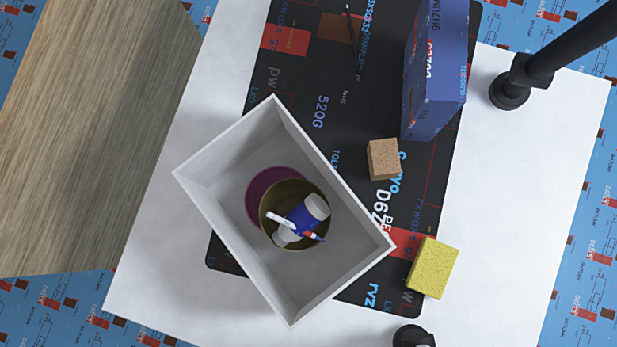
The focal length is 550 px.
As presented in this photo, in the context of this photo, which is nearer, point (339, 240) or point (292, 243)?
point (292, 243)

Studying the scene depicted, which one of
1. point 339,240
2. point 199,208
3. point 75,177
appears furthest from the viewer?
point 75,177

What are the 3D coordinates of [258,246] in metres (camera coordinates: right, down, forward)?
(-0.095, 0.139, 1.031)

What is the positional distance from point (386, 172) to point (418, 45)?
0.223m

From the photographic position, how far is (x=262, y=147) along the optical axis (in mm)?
1057

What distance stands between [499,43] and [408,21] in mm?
959

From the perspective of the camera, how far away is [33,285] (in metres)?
1.862

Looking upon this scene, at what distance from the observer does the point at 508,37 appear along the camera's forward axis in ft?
6.260

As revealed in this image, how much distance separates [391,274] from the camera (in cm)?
101.6

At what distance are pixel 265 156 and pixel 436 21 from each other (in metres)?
0.422

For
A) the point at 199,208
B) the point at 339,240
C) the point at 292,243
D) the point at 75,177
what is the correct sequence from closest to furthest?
the point at 199,208 < the point at 292,243 < the point at 339,240 < the point at 75,177

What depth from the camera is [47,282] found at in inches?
73.29

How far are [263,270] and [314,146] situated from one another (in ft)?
0.847

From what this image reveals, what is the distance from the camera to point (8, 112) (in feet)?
3.003

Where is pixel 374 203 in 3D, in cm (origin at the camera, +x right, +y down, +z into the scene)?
(12.4, 5.6, 103.6)

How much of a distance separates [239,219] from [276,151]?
14.9 cm

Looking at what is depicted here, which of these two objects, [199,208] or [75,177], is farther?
[75,177]

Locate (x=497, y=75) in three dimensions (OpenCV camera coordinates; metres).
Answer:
(0.364, -0.189, 1.061)

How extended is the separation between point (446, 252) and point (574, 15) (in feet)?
4.394

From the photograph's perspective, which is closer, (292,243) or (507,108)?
(292,243)

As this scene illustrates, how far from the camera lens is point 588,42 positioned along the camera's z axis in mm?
684

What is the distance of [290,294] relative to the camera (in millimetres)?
1017

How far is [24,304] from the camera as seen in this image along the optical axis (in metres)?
1.854
